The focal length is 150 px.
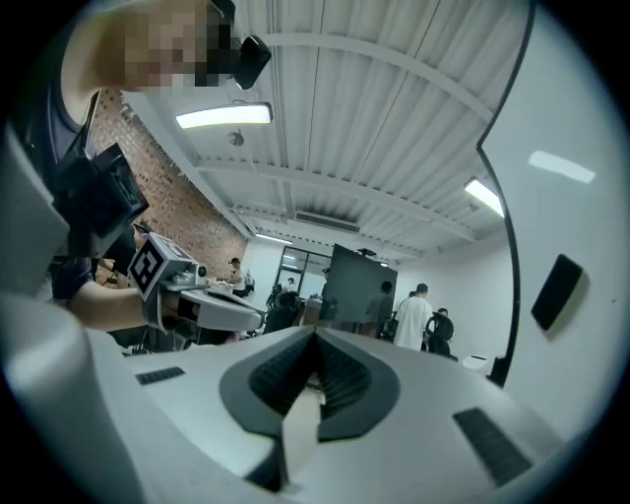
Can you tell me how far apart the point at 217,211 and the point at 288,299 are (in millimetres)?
3146

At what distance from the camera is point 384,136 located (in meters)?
1.349

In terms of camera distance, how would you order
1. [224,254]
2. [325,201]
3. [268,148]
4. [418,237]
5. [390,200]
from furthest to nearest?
[224,254] → [418,237] → [325,201] → [390,200] → [268,148]

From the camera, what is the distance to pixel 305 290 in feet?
13.904

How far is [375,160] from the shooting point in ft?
5.642

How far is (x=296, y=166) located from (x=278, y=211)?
1.622 metres

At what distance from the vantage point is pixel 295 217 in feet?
10.189

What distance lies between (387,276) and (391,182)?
1401 mm

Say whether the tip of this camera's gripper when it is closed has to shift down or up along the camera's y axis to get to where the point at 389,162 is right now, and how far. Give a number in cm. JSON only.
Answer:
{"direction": "up", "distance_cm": 121.4}

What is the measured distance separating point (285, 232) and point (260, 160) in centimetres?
236.3

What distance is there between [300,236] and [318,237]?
1.715 feet

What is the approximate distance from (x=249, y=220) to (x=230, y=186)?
51.70 inches

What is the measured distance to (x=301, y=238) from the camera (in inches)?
172.12

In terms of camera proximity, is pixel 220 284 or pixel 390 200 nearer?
pixel 390 200

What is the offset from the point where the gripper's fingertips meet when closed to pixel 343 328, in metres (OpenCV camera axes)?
(0.340, 0.848, 1.480)

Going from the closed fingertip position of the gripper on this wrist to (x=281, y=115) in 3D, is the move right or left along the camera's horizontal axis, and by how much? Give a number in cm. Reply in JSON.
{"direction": "left", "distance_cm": 37.4}

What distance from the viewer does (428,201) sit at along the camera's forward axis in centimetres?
210.4

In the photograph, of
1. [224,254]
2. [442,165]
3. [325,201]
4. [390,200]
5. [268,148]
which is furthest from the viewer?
[224,254]

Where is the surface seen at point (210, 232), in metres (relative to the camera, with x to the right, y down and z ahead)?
(-2.485, -0.423, 3.119)

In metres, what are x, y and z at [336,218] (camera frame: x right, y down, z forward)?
(0.518, -0.766, 3.434)

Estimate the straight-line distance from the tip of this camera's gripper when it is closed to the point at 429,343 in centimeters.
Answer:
128.2

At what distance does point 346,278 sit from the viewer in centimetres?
142.1

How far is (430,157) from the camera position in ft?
4.499

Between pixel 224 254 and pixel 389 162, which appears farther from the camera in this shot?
pixel 224 254

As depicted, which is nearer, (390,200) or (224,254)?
(390,200)

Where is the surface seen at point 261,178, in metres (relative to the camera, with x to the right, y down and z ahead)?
(-0.991, -1.349, 2.545)

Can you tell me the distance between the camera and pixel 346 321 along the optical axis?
1.384 m
